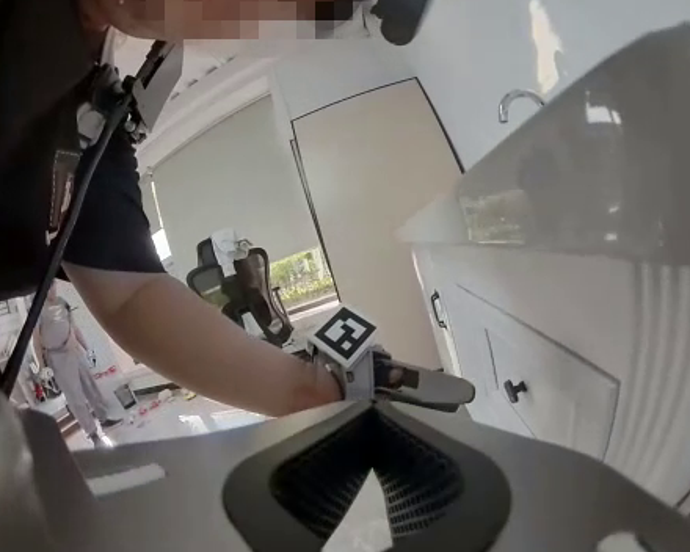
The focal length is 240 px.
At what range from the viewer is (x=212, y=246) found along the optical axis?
4.538 ft

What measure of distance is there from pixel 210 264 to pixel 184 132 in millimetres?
1872

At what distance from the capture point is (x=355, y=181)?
135.6 cm

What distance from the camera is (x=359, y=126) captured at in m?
1.36

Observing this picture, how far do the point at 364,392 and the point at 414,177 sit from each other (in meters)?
1.30

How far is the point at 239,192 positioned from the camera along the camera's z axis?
224.2 cm

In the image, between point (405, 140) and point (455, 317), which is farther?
point (405, 140)

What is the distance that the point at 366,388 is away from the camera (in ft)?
0.74

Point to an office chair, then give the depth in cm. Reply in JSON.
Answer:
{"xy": [236, 289], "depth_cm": 146.2}

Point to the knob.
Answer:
[516, 392]

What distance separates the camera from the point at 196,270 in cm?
137.8

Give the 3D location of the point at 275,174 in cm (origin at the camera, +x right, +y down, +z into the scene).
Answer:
(-67.4, -95.6, 216.0)

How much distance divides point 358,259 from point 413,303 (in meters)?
0.40

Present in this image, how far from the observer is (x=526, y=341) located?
20.6 centimetres

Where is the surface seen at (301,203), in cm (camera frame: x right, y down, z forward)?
(-40.5, -67.2, 216.0)

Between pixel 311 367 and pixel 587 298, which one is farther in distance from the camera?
pixel 311 367

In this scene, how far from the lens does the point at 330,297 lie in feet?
7.59

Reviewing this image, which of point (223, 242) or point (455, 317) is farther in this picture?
point (223, 242)

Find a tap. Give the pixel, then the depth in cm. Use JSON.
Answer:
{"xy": [505, 110], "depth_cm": 43.3}

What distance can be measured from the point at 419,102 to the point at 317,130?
0.68 meters
